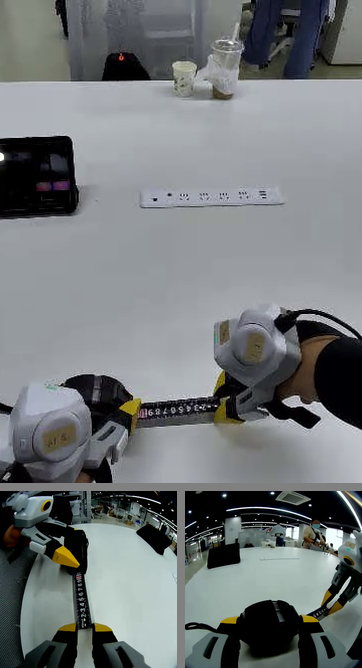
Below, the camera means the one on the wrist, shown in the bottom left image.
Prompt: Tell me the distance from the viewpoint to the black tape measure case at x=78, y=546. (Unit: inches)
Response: It's 5.9 in away.

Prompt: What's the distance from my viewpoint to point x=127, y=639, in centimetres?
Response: 10.2 cm from the camera.

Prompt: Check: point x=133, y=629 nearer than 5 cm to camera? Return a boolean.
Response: false

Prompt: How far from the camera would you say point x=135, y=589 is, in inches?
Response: It's 6.2 in away.

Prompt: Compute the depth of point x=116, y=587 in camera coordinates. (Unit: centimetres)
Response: 16.0 cm.

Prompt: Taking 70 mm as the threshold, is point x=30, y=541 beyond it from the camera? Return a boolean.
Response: true

